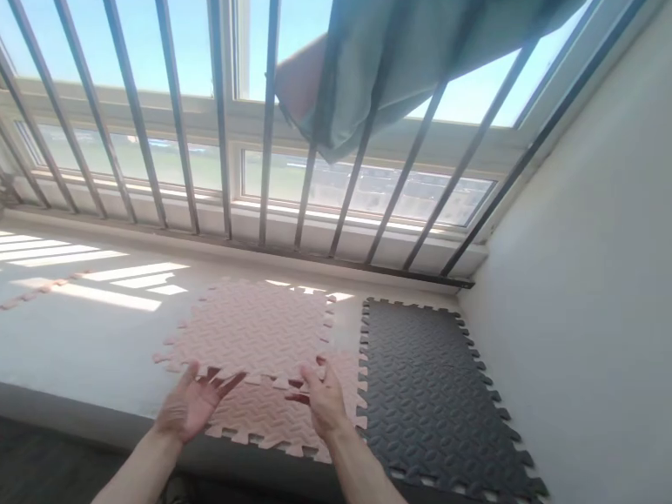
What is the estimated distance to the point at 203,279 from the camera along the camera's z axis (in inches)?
33.39

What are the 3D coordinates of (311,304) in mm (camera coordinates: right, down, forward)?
(-57, 157, 590)

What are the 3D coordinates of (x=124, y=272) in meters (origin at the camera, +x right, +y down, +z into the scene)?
(-0.699, 0.087, 0.812)

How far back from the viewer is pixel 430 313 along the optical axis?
0.867 m

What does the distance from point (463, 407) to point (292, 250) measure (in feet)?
2.330

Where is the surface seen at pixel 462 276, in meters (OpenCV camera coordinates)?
(0.404, 0.109, 0.920)

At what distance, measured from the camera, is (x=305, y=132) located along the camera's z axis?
0.724m

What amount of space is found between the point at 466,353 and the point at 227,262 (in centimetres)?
83.8

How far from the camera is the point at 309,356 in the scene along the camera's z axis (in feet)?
1.515

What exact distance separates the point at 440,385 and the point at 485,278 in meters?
0.450

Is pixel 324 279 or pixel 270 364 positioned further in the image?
pixel 324 279

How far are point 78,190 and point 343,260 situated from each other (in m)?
0.989

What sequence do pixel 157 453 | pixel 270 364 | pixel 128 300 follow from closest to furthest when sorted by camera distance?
pixel 157 453
pixel 270 364
pixel 128 300

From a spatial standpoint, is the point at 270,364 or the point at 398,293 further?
the point at 398,293

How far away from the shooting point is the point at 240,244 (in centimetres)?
95.9

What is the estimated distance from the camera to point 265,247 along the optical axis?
938 mm

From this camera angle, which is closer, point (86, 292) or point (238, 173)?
point (86, 292)

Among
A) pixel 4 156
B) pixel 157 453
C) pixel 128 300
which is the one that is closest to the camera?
pixel 157 453

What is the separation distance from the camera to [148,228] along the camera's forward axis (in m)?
0.947

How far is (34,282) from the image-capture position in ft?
2.309

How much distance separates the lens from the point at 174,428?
1.019 ft

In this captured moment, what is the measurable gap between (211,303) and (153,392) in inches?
9.91

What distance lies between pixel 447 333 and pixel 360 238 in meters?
0.450
